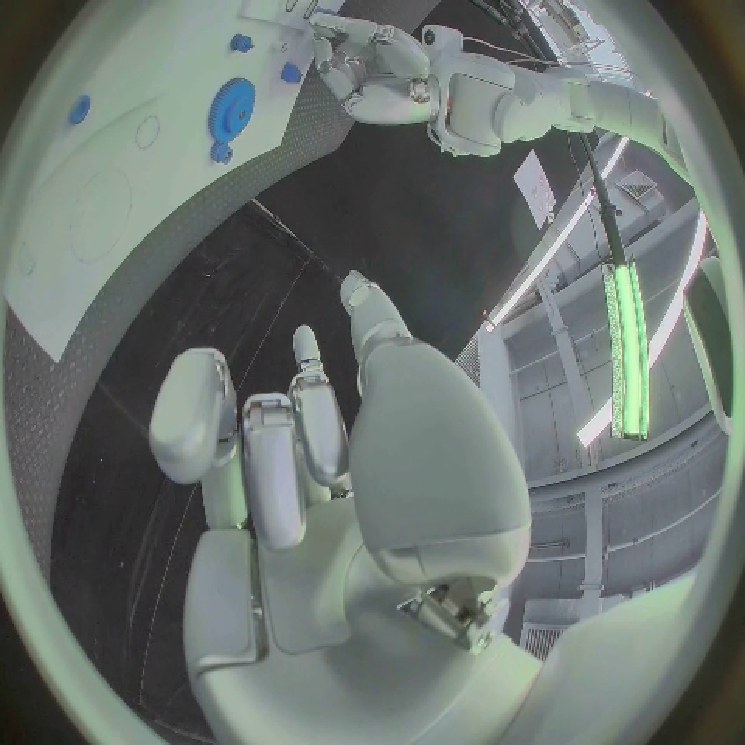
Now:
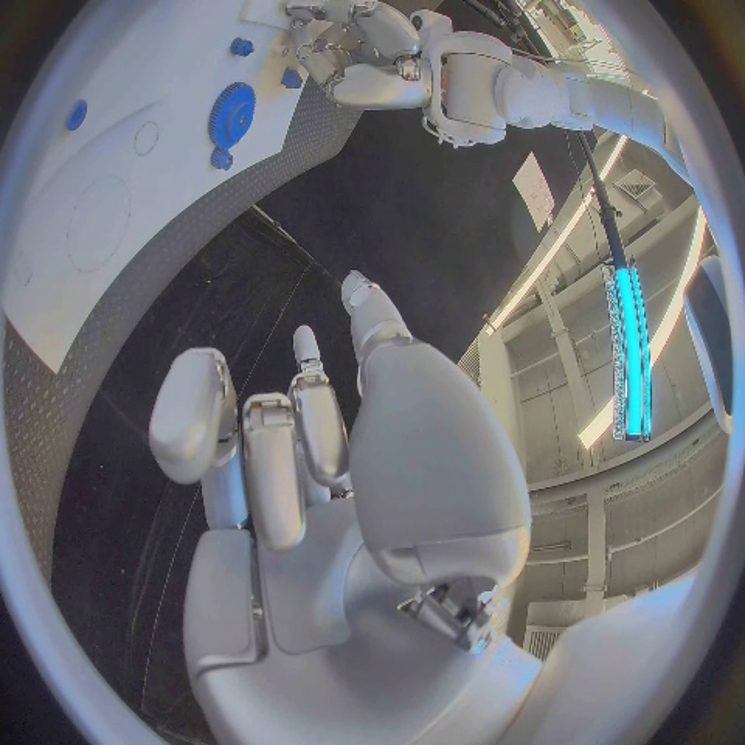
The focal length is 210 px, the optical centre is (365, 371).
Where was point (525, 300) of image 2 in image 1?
[525, 298]
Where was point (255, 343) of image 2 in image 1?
[254, 337]
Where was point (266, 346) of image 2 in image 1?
[265, 341]
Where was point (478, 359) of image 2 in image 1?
[478, 356]
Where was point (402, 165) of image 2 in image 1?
[403, 161]
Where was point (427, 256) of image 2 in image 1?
[427, 253]
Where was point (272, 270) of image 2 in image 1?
[271, 265]
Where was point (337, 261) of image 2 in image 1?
[337, 256]
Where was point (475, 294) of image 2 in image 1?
[475, 291]
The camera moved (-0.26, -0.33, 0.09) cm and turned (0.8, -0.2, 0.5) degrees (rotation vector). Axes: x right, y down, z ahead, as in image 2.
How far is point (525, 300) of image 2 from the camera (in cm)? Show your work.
Same point in image 1: (525, 298)
Lens distortion: too large to triangulate
Estimated depth ≈ 241.5 cm
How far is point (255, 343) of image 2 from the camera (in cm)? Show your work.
Same point in image 1: (254, 337)
Lens distortion: too large to triangulate
Estimated depth ≈ 70.0 cm
